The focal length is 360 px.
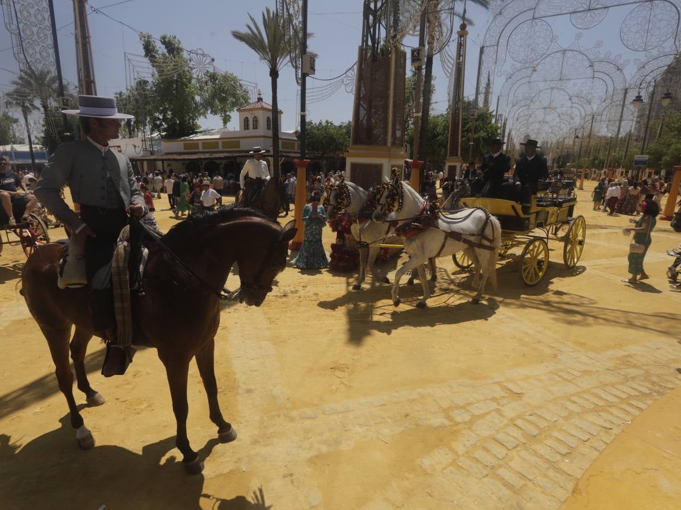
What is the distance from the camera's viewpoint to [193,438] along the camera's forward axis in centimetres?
317

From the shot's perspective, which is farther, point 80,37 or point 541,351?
point 80,37

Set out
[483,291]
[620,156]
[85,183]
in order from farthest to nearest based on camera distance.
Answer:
1. [620,156]
2. [483,291]
3. [85,183]

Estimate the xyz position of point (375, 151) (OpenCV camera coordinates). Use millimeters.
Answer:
(1043, -3149, 10900)

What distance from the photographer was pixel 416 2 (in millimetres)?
10734

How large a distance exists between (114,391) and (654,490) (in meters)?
4.92

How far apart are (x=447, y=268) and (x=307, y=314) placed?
4736 millimetres

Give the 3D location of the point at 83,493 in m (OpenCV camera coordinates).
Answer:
(-1.93, 1.78, 2.59)

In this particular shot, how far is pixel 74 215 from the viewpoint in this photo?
7.89 feet

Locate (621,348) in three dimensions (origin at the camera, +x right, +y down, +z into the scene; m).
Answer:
(3.96, 1.33, 5.23)

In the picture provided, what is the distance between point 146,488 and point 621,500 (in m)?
3.51

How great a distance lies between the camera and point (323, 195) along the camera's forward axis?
23.4 feet

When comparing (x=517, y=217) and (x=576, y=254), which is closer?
(x=517, y=217)

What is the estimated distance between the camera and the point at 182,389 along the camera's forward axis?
2.76m

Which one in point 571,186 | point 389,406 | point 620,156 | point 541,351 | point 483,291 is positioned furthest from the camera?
point 620,156

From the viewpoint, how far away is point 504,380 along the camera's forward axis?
4.29 m

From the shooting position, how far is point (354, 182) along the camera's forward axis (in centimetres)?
1133

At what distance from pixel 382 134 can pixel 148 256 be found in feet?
33.0

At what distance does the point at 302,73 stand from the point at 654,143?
3747 centimetres

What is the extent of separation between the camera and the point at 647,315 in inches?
256

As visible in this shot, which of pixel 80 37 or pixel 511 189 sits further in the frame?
pixel 80 37

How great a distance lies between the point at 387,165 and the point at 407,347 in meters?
7.14

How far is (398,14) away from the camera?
1113cm
